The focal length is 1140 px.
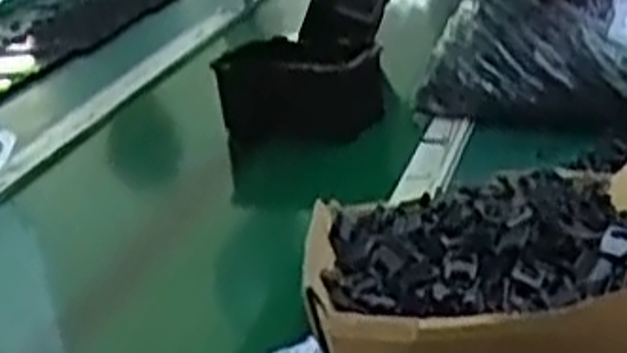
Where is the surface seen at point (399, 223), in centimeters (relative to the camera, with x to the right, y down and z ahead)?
(5.9, 3.2, 78.4)

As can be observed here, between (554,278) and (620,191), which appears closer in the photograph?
(554,278)

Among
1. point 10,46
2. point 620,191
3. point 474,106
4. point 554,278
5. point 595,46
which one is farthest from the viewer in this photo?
point 10,46

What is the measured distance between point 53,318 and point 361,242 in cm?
166.2

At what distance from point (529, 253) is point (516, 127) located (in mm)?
422

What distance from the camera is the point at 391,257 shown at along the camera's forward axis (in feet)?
2.40

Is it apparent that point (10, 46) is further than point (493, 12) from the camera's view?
Yes

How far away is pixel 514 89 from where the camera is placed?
106.5 cm

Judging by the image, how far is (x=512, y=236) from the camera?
686 millimetres

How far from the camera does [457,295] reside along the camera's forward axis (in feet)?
2.25

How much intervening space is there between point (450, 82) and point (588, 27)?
0.16 metres

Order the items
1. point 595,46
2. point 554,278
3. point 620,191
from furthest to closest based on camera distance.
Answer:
1. point 595,46
2. point 620,191
3. point 554,278

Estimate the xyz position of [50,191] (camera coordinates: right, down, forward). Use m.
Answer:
(-0.512, 0.030, 2.247)

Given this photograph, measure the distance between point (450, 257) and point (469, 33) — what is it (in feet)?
1.41

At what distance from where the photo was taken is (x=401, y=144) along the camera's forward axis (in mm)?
1139

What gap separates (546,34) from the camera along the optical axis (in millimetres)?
1028

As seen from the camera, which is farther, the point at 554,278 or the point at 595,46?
the point at 595,46

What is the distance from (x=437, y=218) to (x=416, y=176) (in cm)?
23.6

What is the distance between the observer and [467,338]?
62.5cm

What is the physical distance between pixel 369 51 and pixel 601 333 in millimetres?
608

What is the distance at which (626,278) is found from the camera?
636mm

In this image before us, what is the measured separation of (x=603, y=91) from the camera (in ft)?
3.28

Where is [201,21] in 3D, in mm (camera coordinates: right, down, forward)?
(-160, -221, 1645)
